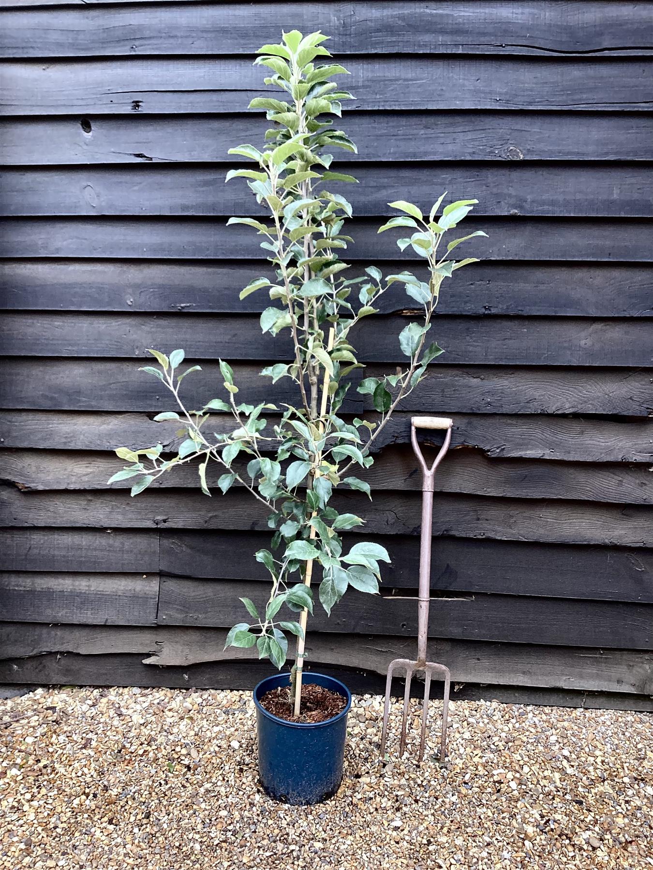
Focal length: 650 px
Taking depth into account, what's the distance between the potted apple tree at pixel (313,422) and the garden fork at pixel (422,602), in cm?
About 67.4 cm apart.
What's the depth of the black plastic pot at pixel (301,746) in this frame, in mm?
Depth: 1696 mm.
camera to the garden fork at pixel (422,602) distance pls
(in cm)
I'd say 192.6 cm.
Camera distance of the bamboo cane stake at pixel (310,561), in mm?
Approximately 1749 mm.
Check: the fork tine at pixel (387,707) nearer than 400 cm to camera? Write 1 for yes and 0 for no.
1
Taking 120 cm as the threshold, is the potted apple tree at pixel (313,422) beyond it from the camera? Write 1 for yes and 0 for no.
1
